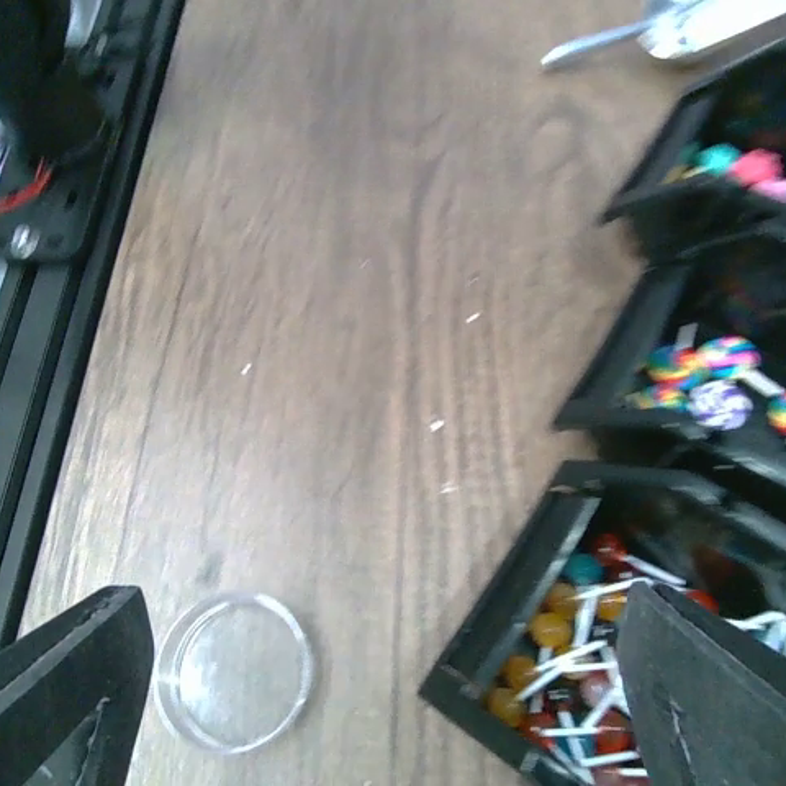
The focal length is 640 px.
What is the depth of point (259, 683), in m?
0.282
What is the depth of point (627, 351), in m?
0.300
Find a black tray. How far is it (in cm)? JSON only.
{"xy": [591, 500], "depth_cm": 26.5}
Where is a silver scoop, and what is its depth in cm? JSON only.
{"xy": [678, 31], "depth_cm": 42.7}
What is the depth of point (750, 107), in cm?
36.5
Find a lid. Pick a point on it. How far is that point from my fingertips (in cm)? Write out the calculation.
Where the fingertips would meet: pixel (385, 623), depth: about 9.5 cm
Lid: pixel (234, 670), depth: about 28.5 cm
Ahead = object depth - fingertip depth = 28.5 - 9.5 = 19.0 cm
Right of the fingertips: about -6.4 cm
Down from the fingertips: about 9.0 cm
Total distance = sqrt(ahead^2 + right^2 + down^2) = sqrt(19.0^2 + (-6.4)^2 + 9.0^2) = 22.0 cm
